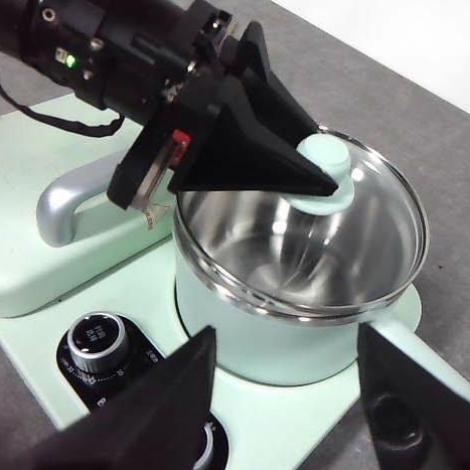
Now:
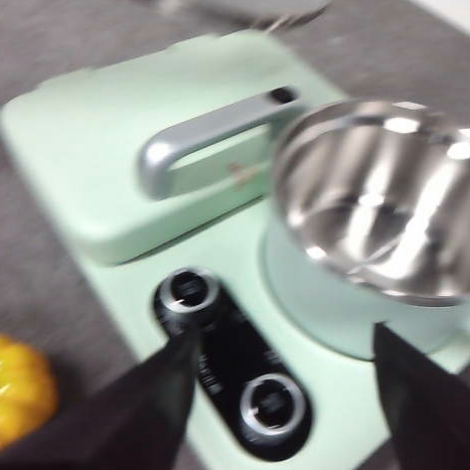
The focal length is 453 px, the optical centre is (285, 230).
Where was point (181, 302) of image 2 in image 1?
[91, 348]
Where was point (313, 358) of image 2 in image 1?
[228, 391]
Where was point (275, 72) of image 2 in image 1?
hidden
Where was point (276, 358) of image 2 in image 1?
hidden
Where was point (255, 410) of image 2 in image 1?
hidden
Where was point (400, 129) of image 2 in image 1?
hidden
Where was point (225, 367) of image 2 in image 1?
hidden
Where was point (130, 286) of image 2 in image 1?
[36, 336]
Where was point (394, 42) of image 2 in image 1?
[308, 75]
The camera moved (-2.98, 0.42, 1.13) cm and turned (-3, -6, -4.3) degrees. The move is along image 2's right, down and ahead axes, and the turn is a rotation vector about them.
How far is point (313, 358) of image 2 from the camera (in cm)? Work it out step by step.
Same point in image 1: (228, 391)
Lens distortion: small
With the camera's turn undone = (228, 391) rotated by (3, 6, 4.3) degrees = (266, 361)
Parallax in x = 266 - 313 = -47 px
Pixels from centre = 266 - 285 = -19 px
Depth = (focal length * move right - pixels from centre * move ahead) / parallax = (453 * (-2.98) - (-19) * 1.13) / (-47) = (-1349.94 - (-21.47)) / (-47) = -1328.47 / (-47) = 28.3 cm
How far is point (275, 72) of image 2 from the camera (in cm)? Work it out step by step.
Same point in image 1: hidden, so can't triangulate
Estimated depth: about 41.0 cm
